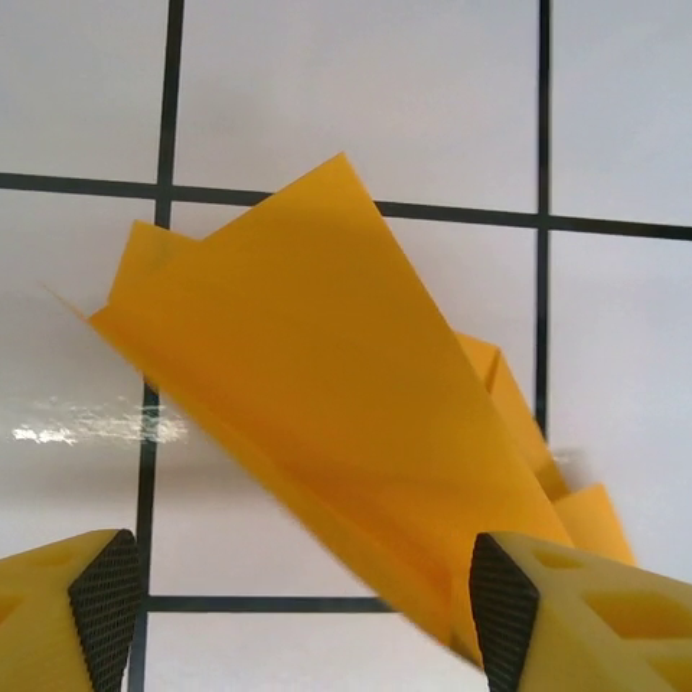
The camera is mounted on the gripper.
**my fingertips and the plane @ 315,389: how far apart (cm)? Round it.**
5

